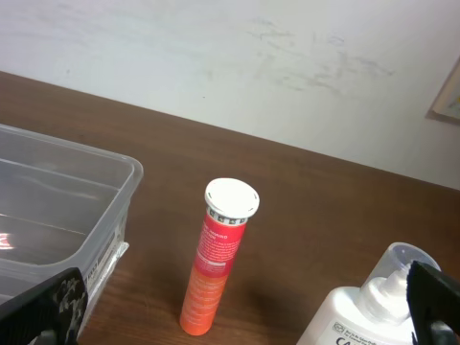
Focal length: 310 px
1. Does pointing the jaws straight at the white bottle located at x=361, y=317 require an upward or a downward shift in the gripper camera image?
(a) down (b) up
a
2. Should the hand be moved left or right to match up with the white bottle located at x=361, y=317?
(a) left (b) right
b
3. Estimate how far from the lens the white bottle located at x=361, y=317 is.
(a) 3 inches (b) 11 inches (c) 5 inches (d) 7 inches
d
